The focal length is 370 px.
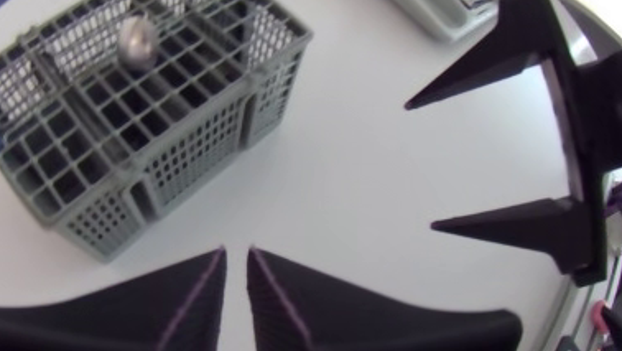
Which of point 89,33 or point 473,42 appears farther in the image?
point 473,42

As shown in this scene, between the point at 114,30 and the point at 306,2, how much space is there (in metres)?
0.286

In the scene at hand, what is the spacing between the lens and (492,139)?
0.422 metres

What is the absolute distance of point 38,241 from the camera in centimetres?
25.2

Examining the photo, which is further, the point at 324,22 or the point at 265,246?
the point at 324,22

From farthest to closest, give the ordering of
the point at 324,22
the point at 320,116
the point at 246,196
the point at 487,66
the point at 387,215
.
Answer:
the point at 324,22 → the point at 320,116 → the point at 387,215 → the point at 246,196 → the point at 487,66

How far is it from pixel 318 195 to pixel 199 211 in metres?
0.106

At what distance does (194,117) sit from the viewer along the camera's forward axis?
0.203m

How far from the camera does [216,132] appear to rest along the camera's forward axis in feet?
0.822

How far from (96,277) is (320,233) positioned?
192 millimetres

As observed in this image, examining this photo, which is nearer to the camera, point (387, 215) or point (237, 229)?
point (237, 229)

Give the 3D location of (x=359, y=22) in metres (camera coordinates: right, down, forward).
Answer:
(0.068, -0.192, 0.446)

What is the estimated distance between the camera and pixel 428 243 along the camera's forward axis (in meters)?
0.344

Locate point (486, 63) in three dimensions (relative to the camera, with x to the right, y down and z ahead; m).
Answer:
(0.089, -0.053, 0.165)

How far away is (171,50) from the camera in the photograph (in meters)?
0.225

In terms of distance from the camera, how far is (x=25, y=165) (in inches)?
6.37

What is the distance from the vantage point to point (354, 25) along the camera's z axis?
0.442m

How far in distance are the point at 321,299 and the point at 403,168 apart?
32.1cm

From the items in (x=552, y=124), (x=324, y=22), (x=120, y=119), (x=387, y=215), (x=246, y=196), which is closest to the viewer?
(x=120, y=119)

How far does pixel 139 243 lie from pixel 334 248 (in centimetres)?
16.5

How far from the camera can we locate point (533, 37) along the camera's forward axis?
0.150 meters

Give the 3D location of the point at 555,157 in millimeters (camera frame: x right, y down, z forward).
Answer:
(350, -21, 447)

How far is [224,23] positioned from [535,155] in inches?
16.45
